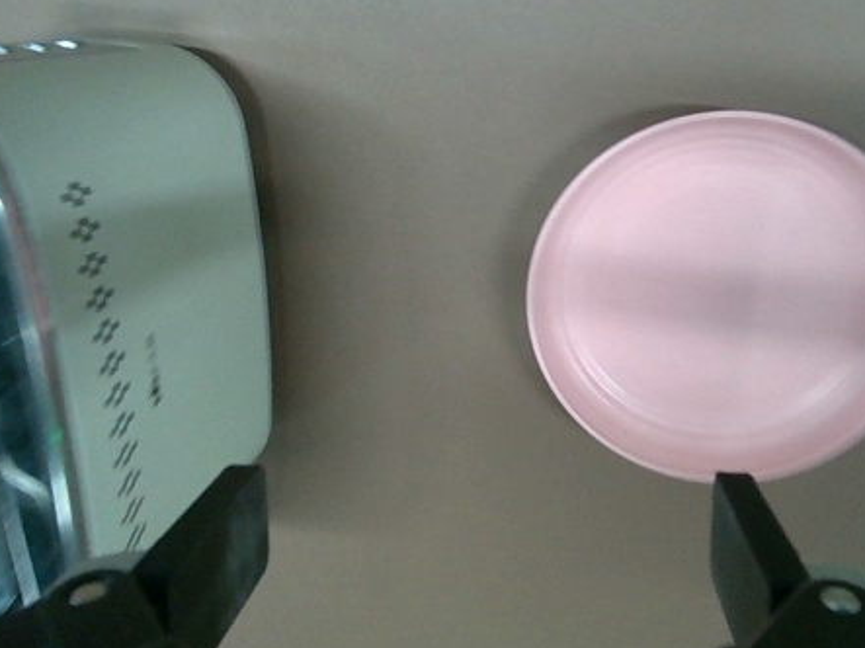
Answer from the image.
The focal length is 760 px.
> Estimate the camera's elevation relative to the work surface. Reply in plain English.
The camera is at 15.1 in.
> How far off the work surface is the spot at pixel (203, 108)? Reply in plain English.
It's 1.8 in up.
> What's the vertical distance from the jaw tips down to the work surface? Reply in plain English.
The tips are 9.6 in up.
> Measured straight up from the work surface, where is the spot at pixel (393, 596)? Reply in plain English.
Its height is 0.0 in.
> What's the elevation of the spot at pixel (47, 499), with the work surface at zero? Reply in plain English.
Its height is 6.9 in.
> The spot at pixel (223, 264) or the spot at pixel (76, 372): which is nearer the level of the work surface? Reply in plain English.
The spot at pixel (223, 264) is lower.
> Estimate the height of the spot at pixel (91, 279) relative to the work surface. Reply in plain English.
It's 5.7 in up.
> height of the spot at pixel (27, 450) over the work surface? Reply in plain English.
Its height is 6.9 in.
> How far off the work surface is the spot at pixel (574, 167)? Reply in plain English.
It's 0.0 in up.
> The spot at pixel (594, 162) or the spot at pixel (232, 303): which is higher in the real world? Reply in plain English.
The spot at pixel (232, 303) is higher.
